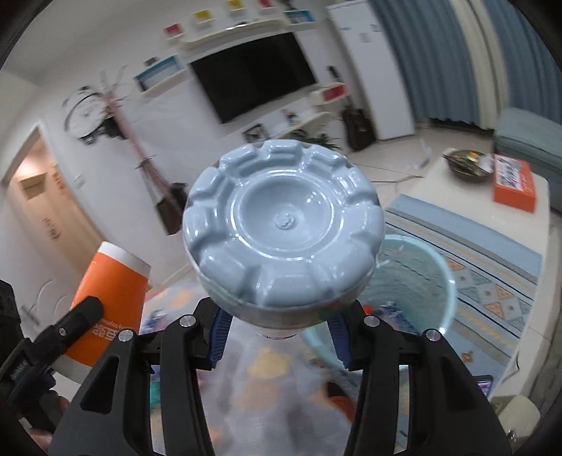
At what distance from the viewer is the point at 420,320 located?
37.2 centimetres

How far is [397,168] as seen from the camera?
5.519 feet

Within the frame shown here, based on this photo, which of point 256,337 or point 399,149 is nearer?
point 256,337

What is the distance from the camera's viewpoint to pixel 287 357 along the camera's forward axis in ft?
0.73

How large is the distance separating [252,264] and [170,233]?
1500mm

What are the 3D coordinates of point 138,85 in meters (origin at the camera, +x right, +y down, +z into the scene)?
(-1.048, -1.056, 1.066)

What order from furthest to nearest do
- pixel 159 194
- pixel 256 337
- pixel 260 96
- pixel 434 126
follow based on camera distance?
pixel 434 126
pixel 260 96
pixel 159 194
pixel 256 337

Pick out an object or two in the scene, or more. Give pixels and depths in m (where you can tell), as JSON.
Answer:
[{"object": "orange box", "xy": [515, 182]}, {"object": "plastic bottle", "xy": [281, 225], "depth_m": 0.073}, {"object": "low white table", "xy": [439, 182], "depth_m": 0.754}, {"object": "dark bowl", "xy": [467, 165]}, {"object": "round teal bin", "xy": [422, 291], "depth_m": 0.360}]

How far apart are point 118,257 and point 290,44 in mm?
2186

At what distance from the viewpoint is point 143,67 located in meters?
1.05

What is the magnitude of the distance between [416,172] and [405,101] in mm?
921

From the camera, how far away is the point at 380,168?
177.8 cm

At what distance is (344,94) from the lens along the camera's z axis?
183.4 centimetres

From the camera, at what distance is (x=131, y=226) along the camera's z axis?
1457 mm

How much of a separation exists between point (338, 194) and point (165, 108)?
69.47 inches

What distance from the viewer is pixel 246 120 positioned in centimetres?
164.0

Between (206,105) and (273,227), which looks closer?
(273,227)

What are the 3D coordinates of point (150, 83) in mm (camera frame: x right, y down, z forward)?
(-982, -1087, 1121)
